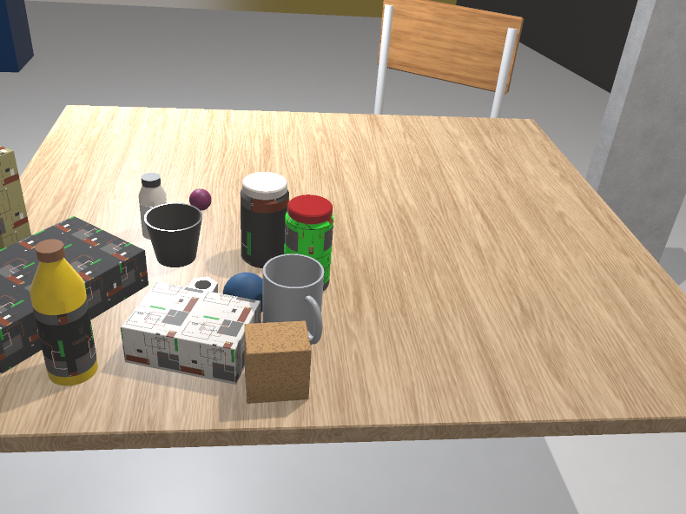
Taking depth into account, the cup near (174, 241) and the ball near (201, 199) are 185 millimeters apart.
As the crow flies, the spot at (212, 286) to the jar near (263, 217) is 131 millimeters.
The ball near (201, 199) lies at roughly 1213 millimeters from the camera.
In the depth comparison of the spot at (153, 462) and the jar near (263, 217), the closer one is the jar near (263, 217).
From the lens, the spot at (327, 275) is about 1042 millimeters away.
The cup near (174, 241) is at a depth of 1045 millimeters.
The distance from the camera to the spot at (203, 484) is 1538 millimeters.
